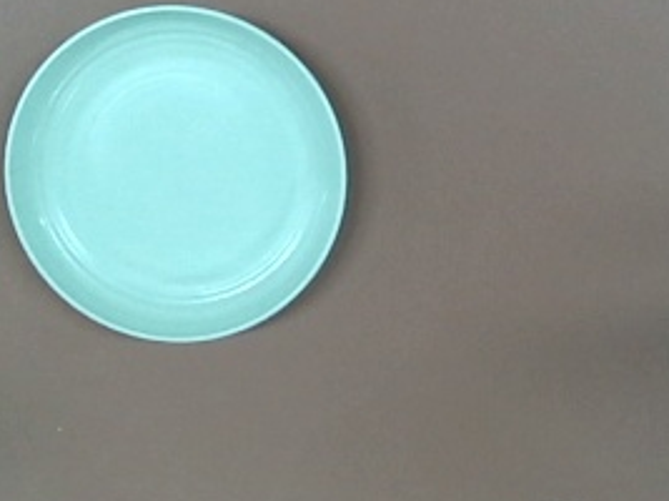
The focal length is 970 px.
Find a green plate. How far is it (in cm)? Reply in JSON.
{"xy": [176, 156], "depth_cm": 57.9}
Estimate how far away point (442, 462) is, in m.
0.615
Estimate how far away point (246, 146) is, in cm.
57.8
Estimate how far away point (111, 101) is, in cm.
57.3
